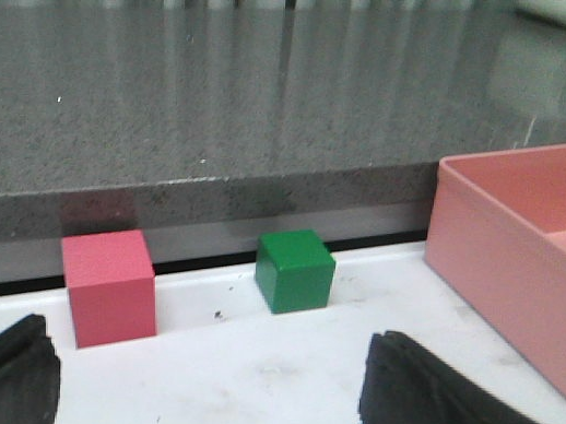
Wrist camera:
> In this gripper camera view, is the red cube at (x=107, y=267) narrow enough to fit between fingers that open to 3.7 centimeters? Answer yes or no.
No.
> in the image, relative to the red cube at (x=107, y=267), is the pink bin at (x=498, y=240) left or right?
Right.
